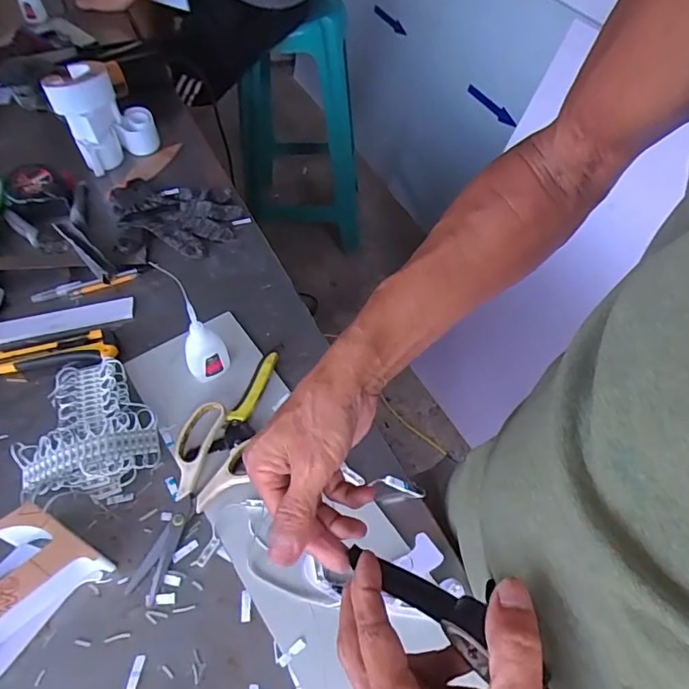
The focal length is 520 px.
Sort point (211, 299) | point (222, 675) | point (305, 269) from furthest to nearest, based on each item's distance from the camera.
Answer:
point (305, 269)
point (211, 299)
point (222, 675)

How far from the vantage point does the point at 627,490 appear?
0.25m

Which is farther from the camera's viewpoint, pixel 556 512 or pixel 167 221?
pixel 167 221

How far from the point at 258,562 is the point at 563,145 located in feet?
1.39

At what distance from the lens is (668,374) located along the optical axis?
242 millimetres

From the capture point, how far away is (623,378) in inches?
10.42

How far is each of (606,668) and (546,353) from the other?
4.110 feet

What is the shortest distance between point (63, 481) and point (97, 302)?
9.54 inches

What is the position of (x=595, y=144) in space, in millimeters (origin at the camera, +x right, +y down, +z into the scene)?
(161, -129, 334)

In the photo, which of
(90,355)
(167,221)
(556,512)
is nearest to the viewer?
(556,512)

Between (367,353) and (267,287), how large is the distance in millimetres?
369

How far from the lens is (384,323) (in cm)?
35.1

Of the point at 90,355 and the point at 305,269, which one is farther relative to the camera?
the point at 305,269

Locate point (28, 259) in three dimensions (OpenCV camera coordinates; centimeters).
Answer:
(-41.2, -11.1, 67.6)

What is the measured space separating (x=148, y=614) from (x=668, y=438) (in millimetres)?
428

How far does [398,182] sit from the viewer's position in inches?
77.23

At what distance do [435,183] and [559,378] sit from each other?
1792mm

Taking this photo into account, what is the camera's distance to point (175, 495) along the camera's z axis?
509 millimetres

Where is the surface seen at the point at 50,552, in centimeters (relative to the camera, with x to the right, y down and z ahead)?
(-24.7, 17.5, 43.7)

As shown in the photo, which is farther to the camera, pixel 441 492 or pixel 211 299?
pixel 211 299

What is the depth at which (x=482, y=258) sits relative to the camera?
14.94 inches

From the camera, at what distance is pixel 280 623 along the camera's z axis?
44.4 cm

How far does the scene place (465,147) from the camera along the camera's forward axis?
1907 mm
